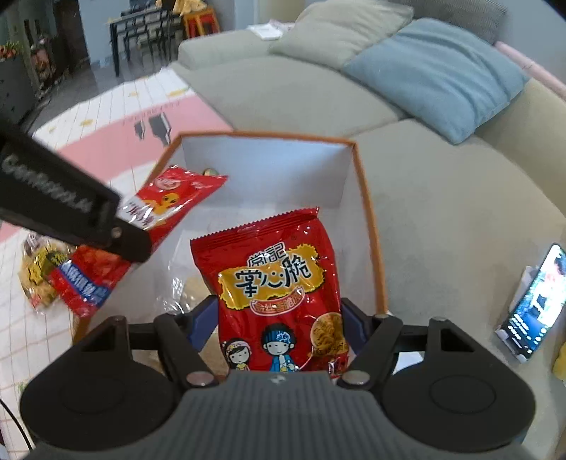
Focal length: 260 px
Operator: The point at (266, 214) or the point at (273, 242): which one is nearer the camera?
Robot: The point at (273, 242).
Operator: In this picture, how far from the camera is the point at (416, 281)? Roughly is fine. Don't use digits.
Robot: Three hundred nine millimetres.
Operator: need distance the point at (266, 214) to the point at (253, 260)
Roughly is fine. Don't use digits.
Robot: Two hundred twenty millimetres.
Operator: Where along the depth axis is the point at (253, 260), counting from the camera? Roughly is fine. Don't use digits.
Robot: One hundred fifty-two millimetres.
